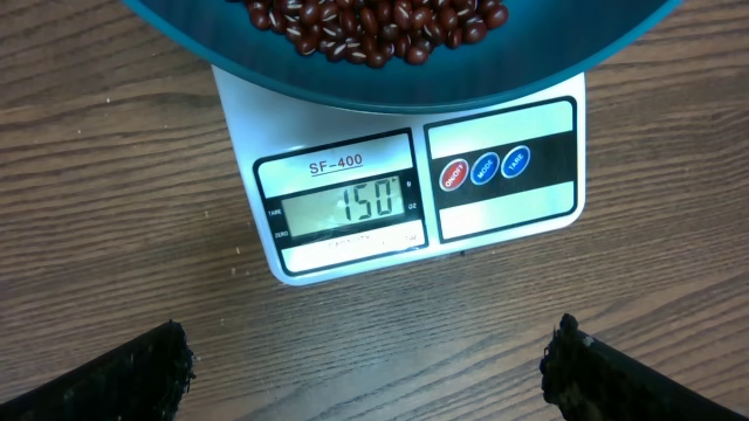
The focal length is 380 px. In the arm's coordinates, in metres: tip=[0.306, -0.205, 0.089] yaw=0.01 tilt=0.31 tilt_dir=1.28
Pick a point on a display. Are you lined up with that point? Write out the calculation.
Display: at (373, 205)
Where the gripper would land: (357, 254)
Offset right in the picture ~ 0.007 m
Offset up in the picture ~ 0.024 m
Picture right, in the arm's axes = (cos(yaw), sin(yaw)) = (cos(0.01), sin(0.01)) = (1.000, 0.010)
Picture up, in the arm's axes = (-sin(yaw), cos(yaw)) = (-0.010, 1.000)
Move = offset right * picture right + offset up * picture up = 0.007 * (1.000, 0.010) + 0.024 * (-0.010, 1.000) = (0.007, 0.024) m
Target = tip + move = (0.306, -0.205) + (0.007, 0.024) = (0.313, -0.181) m
Length of the move = sqrt(0.007**2 + 0.024**2) = 0.025 m
Lined up (within 0.02 m)? 0.025 >= 0.02, so no
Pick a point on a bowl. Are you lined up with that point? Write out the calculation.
Bowl: at (528, 64)
Where the gripper would land: (357, 254)
Offset right in the picture ~ 0.041 m
Offset up in the picture ~ 0.071 m
Picture right, in the arm's axes = (cos(yaw), sin(yaw)) = (cos(0.01), sin(0.01)) = (1.000, 0.010)
Picture up, in the arm's axes = (-sin(yaw), cos(yaw)) = (-0.010, 1.000)
Move = offset right * picture right + offset up * picture up = 0.041 * (1.000, 0.010) + 0.071 * (-0.010, 1.000) = (0.040, 0.071) m
Target = tip + move = (0.306, -0.205) + (0.040, 0.071) = (0.346, -0.134) m
Length of the move = sqrt(0.040**2 + 0.071**2) = 0.081 m
Lined up (within 0.02 m)? 0.081 >= 0.02, so no
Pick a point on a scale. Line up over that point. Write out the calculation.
Scale: at (514, 216)
Where the gripper would land: (357, 254)
Offset right in the picture ~ 0.074 m
Offset up in the picture ~ 0.017 m
Picture right, in the arm's axes = (cos(yaw), sin(yaw)) = (cos(0.01), sin(0.01)) = (1.000, 0.010)
Picture up, in the arm's axes = (-sin(yaw), cos(yaw)) = (-0.010, 1.000)
Move = offset right * picture right + offset up * picture up = 0.074 * (1.000, 0.010) + 0.017 * (-0.010, 1.000) = (0.074, 0.018) m
Target = tip + move = (0.306, -0.205) + (0.074, 0.018) = (0.380, -0.187) m
Length of the move = sqrt(0.074**2 + 0.018**2) = 0.076 m
Lined up before the move (within 0.02 m)? 0.076 >= 0.02, so no
